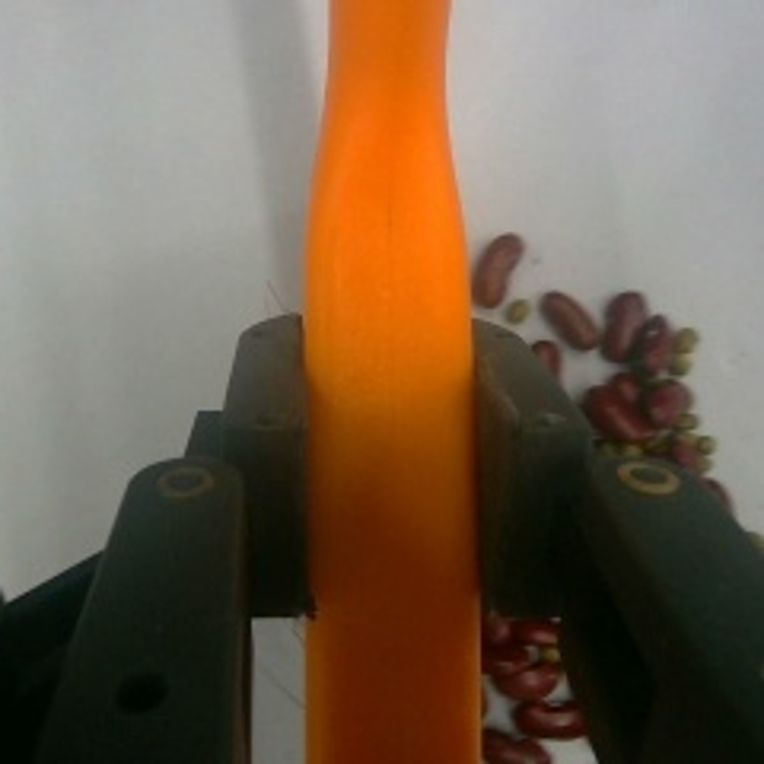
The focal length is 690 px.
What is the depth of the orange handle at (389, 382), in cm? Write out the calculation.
Physical size ≈ 2.0 cm
Edges: (310, 382), (472, 382)
Apparent size = 472 - 310 = 162 px
Distance from the camera = focal length * physical size / apparent size = 690 * 2.0 / 162 = 8.5 cm
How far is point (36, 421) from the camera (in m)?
0.161
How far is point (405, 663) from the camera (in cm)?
8.1
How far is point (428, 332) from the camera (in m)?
0.083
